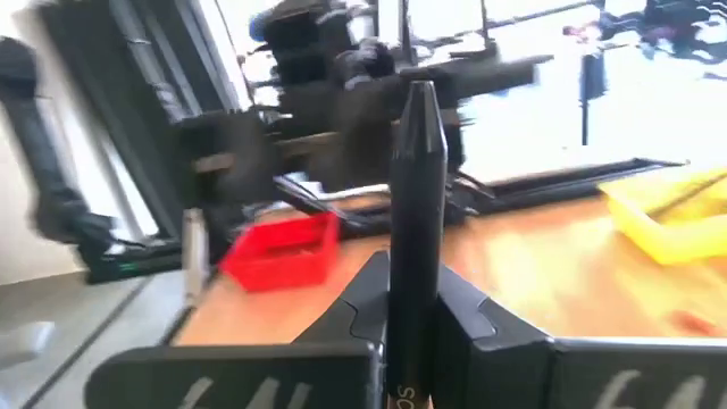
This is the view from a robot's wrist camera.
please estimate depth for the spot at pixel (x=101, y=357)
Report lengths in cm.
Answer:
Depth: 176.1 cm.
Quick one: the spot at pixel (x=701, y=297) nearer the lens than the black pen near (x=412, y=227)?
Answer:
no
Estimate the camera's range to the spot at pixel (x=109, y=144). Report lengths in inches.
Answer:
About 105.0 in.
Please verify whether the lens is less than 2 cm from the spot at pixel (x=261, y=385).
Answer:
no
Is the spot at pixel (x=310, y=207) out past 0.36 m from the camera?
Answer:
yes
